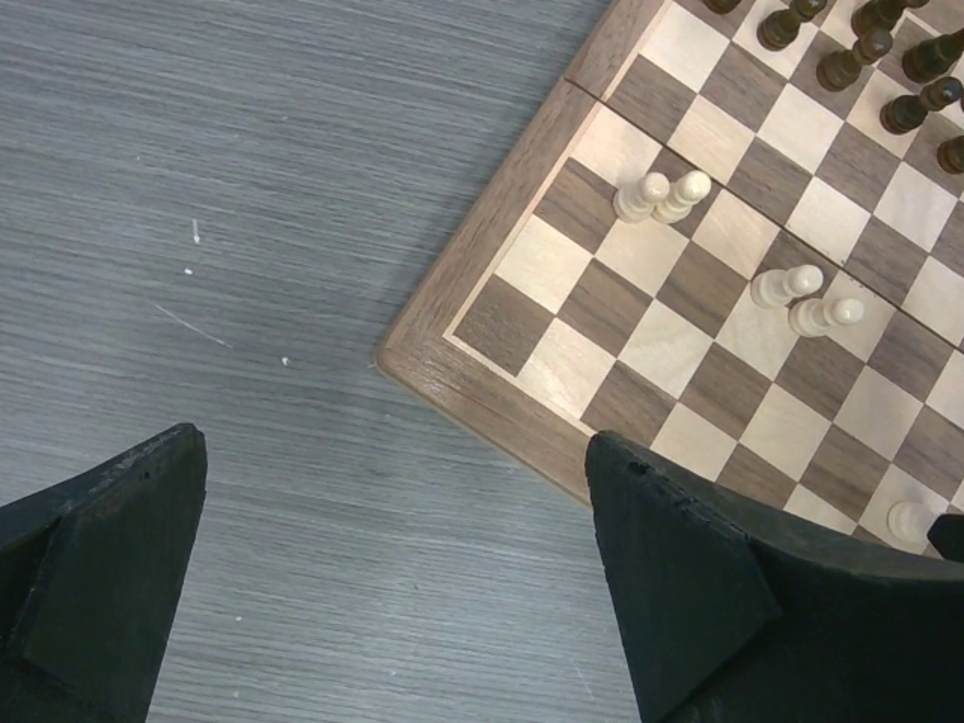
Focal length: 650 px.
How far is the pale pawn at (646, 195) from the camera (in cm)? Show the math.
Real span: about 2.5 cm
Edges: (616, 211), (670, 184)
Span in the image = sqrt((670 - 616)^2 + (211 - 184)^2) = 60 px
Distance from the camera = focal length * real span / span in the image = 650 * 2.5 / 60 = 27.1 cm
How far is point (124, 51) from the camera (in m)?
0.282
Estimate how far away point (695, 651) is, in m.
0.093
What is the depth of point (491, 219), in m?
0.264
